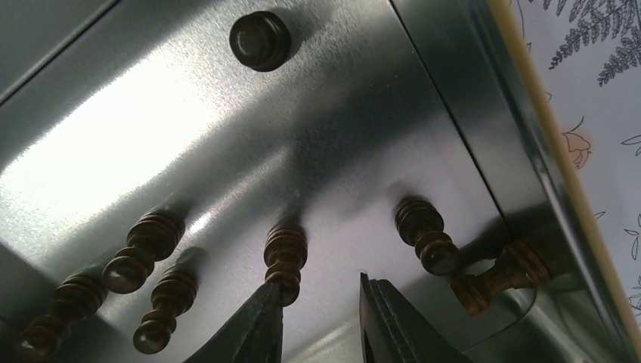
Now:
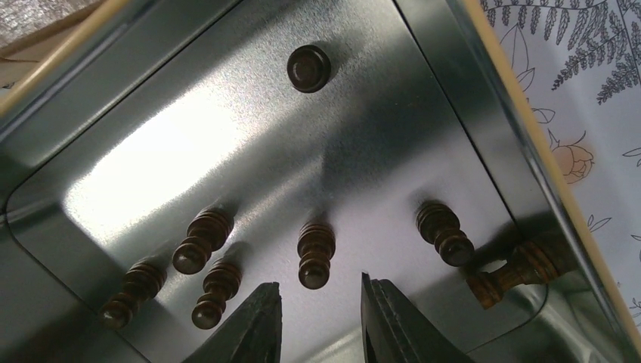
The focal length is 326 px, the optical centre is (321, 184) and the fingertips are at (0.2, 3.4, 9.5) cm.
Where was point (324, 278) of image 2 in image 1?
[294, 295]
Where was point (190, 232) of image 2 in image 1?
[130, 240]
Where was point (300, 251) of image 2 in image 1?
[267, 260]
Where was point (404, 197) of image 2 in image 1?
[382, 192]
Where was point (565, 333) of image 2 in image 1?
[551, 334]
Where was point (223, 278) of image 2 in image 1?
[174, 291]
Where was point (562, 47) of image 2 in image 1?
[562, 18]
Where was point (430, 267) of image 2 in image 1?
[410, 270]
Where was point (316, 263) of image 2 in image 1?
[284, 277]
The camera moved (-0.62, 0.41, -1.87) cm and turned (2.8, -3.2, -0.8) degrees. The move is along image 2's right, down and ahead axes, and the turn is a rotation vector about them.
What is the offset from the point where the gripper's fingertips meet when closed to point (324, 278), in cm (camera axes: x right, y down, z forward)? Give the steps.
In image 1: (294, 295)
Lens distortion: small
Corrected for the turn = (294, 295) rotated by (-2.8, 3.2, 0.8) degrees = (310, 312)
Shift in y = 312 - 278 = 34 px
Pixels from centre = 312 - 184 = 128 px
Depth = (focal length * move down - pixels from centre * move ahead) / shift = (326 * 0.41 - 128 * (-1.87)) / 34 = (133.66 - (-239.36)) / 34 = 373.02 / 34 = 11.0 cm
Right of the camera = (x - centre x) * depth / focal length = (324 - 321) * 11.0 / 326 = 0.1 cm
Down from the camera = (y - centre y) * depth / focal length = (278 - 184) * 11.0 / 326 = 3.2 cm
From the fingertips = (right, down, depth) - fingertips = (0.1, 3.2, 11.0) - (0.2, 3.4, 9.5) = (-0.1, -0.2, 1.5) cm
Would the fingertips close on that exact spot? maybe
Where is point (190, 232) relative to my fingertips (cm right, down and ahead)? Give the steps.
In image 1: (130, 240)
Lens distortion: small
Corrected for the turn = (130, 240) rotated by (-2.8, 3.2, 0.8) degrees = (151, 252)
Shift in x = 151 - 190 = -39 px
Pixels from centre = 151 - 321 = -170 px
Depth = (focal length * move right - pixels from centre * move ahead) / shift = (326 * (-0.62) - (-170) * (-1.87)) / (-39) = (-202.12 - 317.9) / (-39) = -520.02 / (-39) = 13.3 cm
Right of the camera = (x - centre x) * depth / focal length = (190 - 321) * 13.3 / 326 = -5.3 cm
Down from the camera = (y - centre y) * depth / focal length = (232 - 184) * 13.3 / 326 = 2.0 cm
From the fingertips = (right, down, depth) - fingertips = (-5.3, 2.0, 13.3) - (0.2, 3.4, 9.5) = (-5.5, -1.4, 3.8) cm
Would the fingertips close on that exact spot? no
